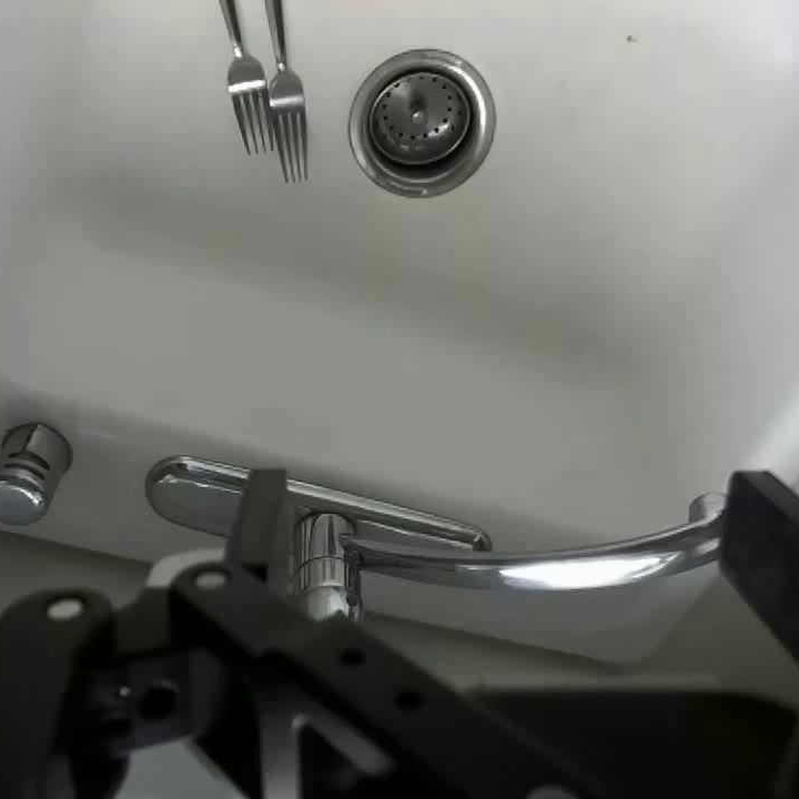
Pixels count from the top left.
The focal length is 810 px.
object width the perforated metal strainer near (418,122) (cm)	8.0
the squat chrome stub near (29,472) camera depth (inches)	20.0
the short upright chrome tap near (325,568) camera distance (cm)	53.6
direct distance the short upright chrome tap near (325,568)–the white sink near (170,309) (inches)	10.0
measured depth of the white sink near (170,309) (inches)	25.8
